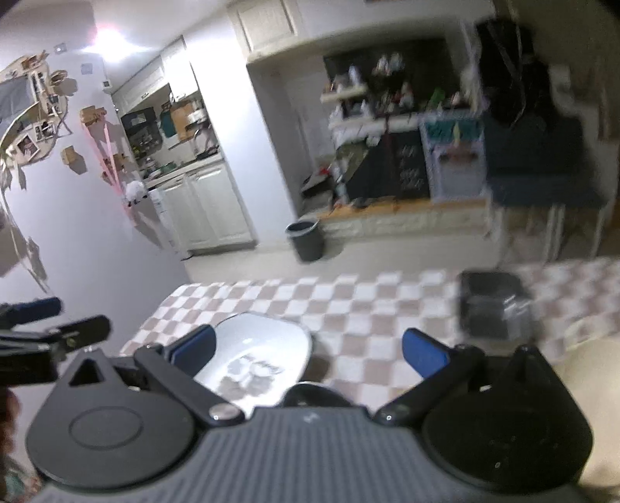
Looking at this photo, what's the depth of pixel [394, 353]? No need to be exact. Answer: About 32 centimetres.
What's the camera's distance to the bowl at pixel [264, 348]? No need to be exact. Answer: About 38 centimetres.
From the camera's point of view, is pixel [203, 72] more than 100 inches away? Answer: Nope.
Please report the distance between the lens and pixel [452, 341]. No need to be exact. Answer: About 30 centimetres.
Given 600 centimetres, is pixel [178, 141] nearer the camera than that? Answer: Yep.
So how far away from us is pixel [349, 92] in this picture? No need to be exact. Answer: About 150 centimetres.
